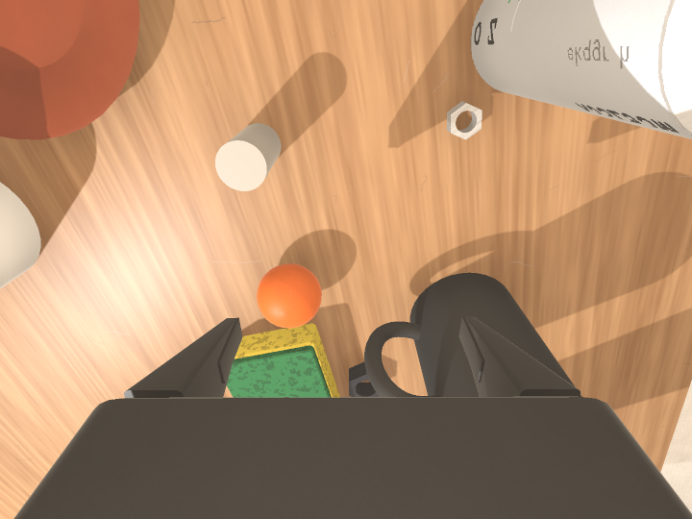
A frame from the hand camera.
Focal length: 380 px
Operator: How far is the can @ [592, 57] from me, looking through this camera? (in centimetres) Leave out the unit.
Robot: 9.6
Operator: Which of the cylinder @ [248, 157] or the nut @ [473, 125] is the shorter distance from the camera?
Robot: cylinder
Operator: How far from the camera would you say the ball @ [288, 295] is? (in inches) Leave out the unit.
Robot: 8.4
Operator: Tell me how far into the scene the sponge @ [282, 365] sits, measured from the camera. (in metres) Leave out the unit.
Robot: 0.249
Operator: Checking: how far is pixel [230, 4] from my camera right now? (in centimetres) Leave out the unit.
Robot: 17.8
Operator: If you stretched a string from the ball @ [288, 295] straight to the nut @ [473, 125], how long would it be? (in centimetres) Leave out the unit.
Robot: 13.6
